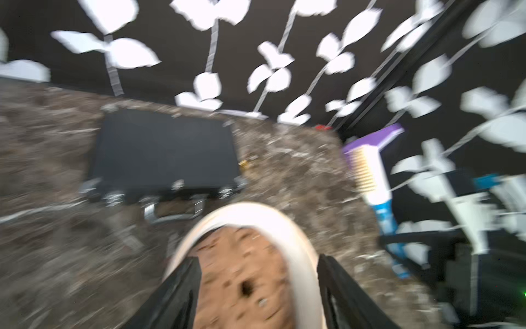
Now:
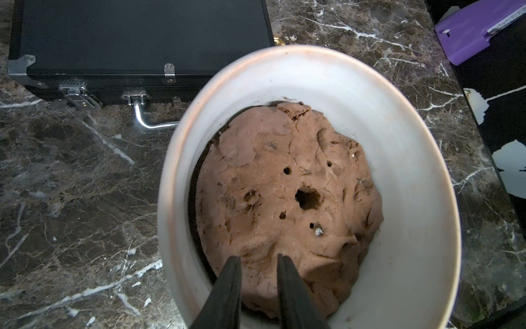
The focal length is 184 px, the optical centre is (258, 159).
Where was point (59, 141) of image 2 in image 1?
[89, 231]
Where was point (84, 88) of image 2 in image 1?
[122, 195]
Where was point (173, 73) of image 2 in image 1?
[180, 185]
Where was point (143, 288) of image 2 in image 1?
out of view
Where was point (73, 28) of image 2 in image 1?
[123, 161]
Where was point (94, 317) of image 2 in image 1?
out of view
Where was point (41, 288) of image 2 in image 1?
out of view
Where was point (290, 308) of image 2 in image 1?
on the gripper
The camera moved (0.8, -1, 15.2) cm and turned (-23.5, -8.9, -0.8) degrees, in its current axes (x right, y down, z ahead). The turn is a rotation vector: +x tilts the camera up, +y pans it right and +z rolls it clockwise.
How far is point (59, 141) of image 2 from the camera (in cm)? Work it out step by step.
Same point in image 1: (89, 231)
Lens distortion: small
With the camera's turn undone = (89, 231) rotated by (23.5, 8.9, 0.8) degrees = (143, 147)
Disparity in x = 143 - 59 = 84 px
Pixels from centre = 143 - 258 = -115 px
Depth = (focal length · move right - pixels from centre · move ahead) / disparity = (184 · 0.8 - (-115) · 15.2) / 84 = (147.2 - (-1748)) / 84 = 1895.2 / 84 = 22.6 cm
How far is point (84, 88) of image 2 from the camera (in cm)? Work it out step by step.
Same point in image 1: (122, 195)
Lens distortion: small
With the camera's turn undone = (122, 195) rotated by (23.5, 8.9, 0.8) degrees = (161, 117)
Disparity in x = 161 - 84 = 77 px
Pixels from centre = 161 - 258 = -97 px
Depth = (focal length · move right - pixels from centre · move ahead) / disparity = (184 · 0.8 - (-97) · 15.2) / 77 = (147.2 - (-1474.4)) / 77 = 1621.6 / 77 = 21.1 cm
